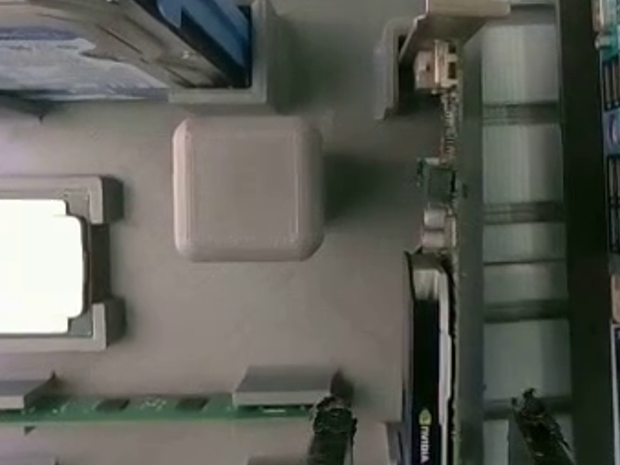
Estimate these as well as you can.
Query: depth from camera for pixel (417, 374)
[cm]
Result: It's about 20.9 cm away.
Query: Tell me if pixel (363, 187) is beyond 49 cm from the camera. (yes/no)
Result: no
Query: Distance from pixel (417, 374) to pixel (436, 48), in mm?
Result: Best guess: 94 mm.
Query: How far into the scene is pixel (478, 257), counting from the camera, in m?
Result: That's 0.281 m.
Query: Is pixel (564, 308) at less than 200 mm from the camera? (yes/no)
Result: no
